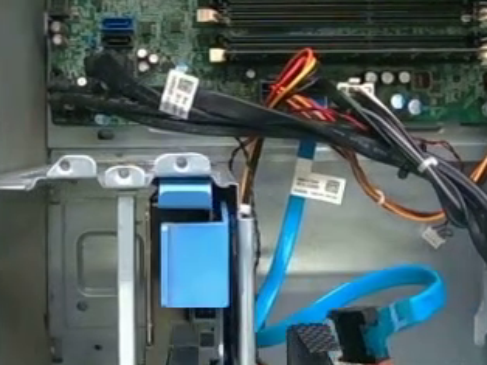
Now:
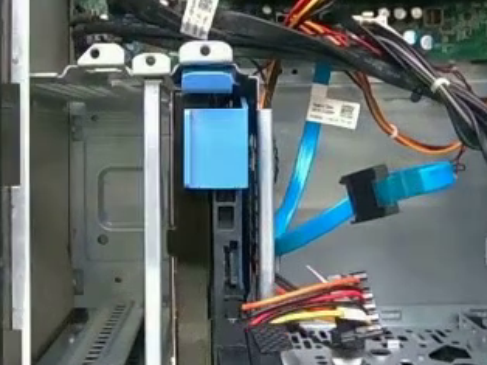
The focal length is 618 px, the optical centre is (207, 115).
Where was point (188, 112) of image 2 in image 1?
[165, 227]
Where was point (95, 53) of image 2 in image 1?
[65, 165]
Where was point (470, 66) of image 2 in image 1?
[459, 127]
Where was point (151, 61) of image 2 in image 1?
[124, 174]
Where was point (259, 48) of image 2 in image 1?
[241, 127]
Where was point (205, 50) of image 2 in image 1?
[182, 162]
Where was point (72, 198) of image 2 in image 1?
[50, 263]
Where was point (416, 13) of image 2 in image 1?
[404, 77]
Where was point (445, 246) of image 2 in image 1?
hidden
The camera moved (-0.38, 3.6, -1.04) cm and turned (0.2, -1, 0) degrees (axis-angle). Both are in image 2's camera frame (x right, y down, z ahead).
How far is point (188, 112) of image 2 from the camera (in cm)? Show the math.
Same point in image 1: (165, 227)
Lens distortion: small
With the camera's turn undone = (165, 227) rotated by (-0.2, 1, 0) degrees = (176, 229)
Disparity in y = 229 − 112 = 117 px
Pixels from centre = 229 − 115 = 114 px
Depth = (focal length × move down − pixels from centre × move ahead) ÷ disparity = (618 × 3.6 − 114 × (-1.04)) ÷ 117 = (2224.8 − (-118.56)) ÷ 117 = 2343.36 ÷ 117 = 20.0 cm
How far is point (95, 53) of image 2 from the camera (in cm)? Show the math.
Same point in image 1: (65, 165)
Lens distortion: small
With the camera's turn undone = (65, 165) rotated by (-0.2, 1, 0) degrees = (76, 167)
Disparity in y = 167 − 53 = 114 px
Pixels from centre = 167 − 115 = 52 px
Depth = (focal length × move down − pixels from centre × move ahead) ÷ disparity = (618 × 3.6 − 52 × (-1.04)) ÷ 114 = (2224.8 − (-54.08)) ÷ 114 = 2278.88 ÷ 114 = 20.0 cm
